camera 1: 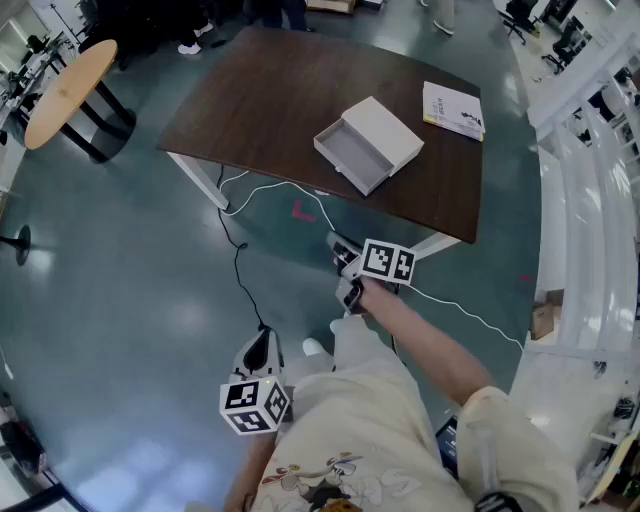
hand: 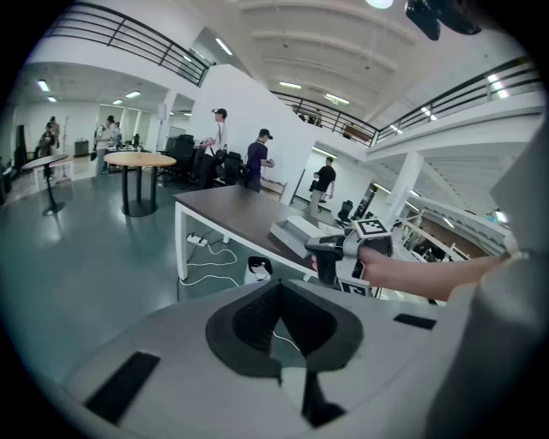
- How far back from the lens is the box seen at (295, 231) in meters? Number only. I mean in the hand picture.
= 0.8
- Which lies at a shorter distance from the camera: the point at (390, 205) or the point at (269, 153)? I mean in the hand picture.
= point at (390, 205)
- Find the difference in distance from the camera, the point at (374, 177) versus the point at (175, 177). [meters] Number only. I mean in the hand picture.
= 2.0
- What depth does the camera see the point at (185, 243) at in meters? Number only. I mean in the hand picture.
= 0.8
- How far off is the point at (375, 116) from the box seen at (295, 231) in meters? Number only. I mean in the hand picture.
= 5.0
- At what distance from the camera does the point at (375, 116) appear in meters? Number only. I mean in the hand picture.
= 2.9
